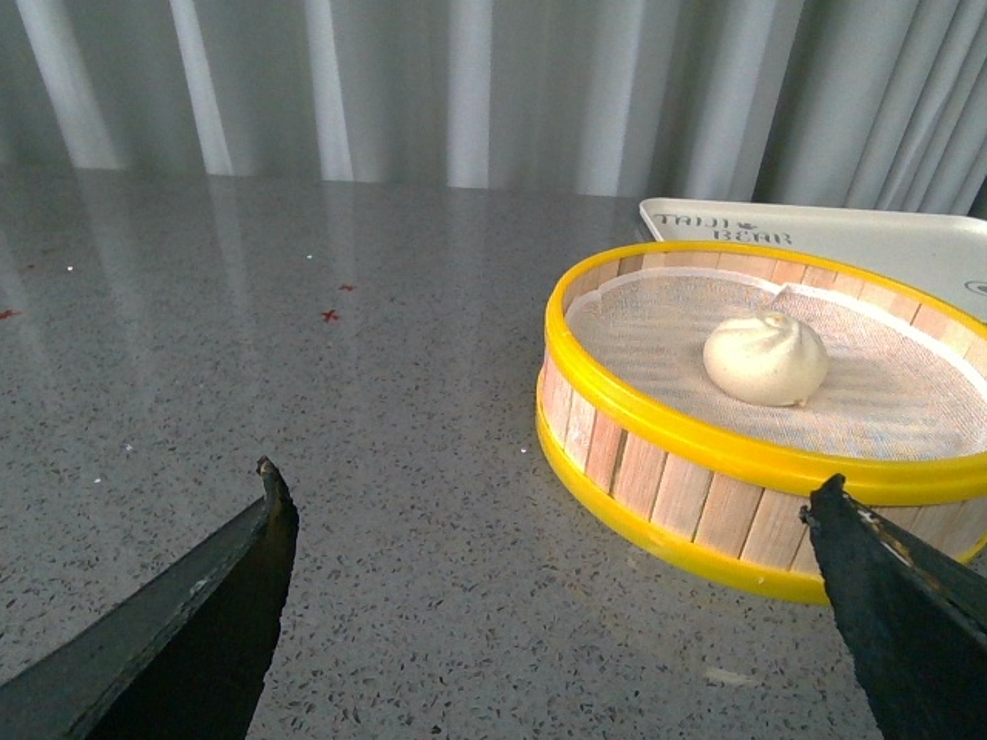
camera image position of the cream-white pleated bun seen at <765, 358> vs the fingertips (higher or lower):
higher
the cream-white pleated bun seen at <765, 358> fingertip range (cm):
22.7
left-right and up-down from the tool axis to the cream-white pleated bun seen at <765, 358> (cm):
right 12.1; down 6.8
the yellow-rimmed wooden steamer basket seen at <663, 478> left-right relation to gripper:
right
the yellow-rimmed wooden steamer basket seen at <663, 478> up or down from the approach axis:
down
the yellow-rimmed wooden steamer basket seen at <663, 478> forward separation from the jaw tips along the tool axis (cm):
10.8
